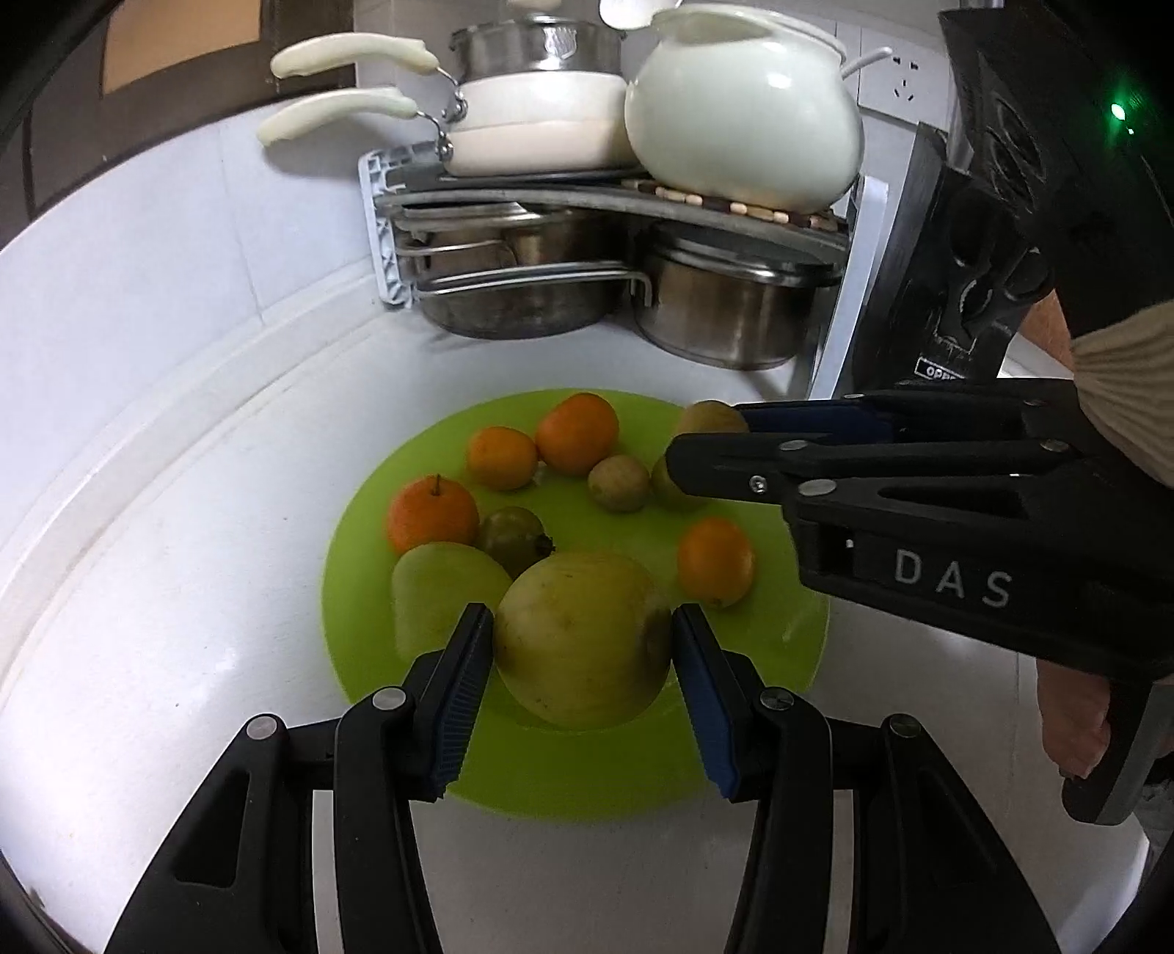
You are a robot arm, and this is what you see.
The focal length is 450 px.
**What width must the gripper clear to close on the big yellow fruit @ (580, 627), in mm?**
43

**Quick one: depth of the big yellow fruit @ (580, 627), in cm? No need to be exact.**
10

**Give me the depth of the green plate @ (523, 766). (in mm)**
128

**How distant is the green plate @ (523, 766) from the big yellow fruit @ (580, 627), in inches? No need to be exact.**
3

